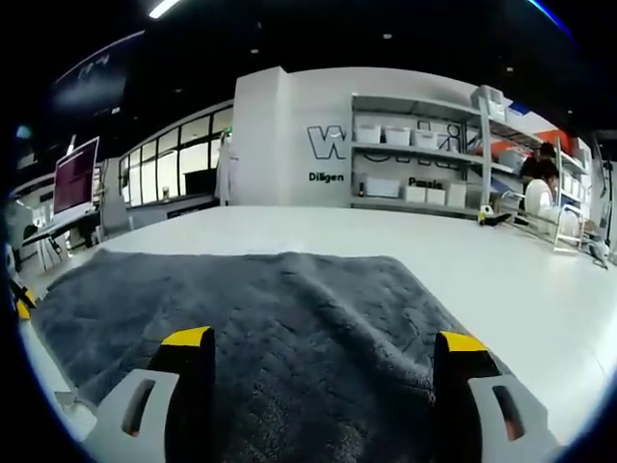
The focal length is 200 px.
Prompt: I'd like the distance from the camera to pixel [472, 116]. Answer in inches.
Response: 60.2 in.

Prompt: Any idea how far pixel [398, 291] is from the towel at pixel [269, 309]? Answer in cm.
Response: 15.1 cm.

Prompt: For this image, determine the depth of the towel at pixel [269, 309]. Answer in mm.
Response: 200 mm.

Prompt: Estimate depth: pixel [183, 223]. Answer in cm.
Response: 67.6 cm.

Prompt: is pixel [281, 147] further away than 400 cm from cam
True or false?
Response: False.

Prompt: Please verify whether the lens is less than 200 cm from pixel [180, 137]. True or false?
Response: False.

